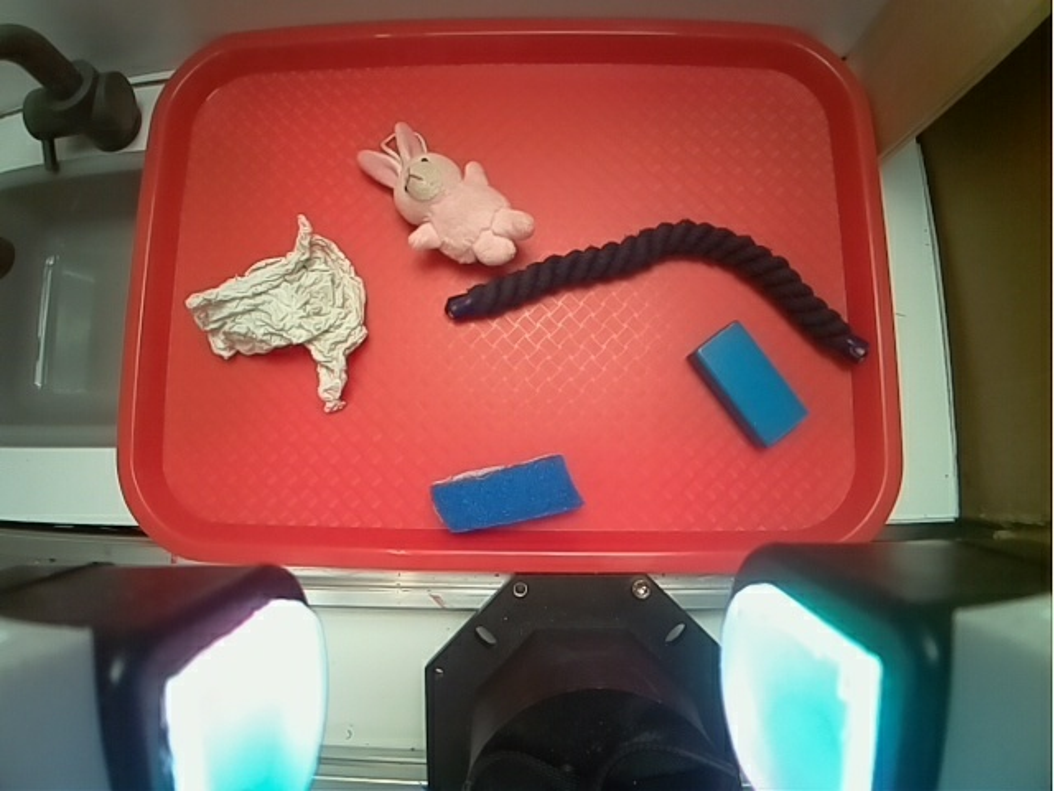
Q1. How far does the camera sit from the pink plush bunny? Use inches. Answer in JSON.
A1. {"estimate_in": 12.2}

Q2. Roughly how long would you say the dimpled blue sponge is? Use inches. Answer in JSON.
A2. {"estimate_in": 3.0}

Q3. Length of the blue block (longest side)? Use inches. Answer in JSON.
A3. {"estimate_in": 2.7}

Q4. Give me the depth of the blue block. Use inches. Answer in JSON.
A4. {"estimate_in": 12.1}

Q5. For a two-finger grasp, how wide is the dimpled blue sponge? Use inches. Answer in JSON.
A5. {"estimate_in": 1.3}

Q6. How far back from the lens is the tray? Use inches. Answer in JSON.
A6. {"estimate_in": 12.8}

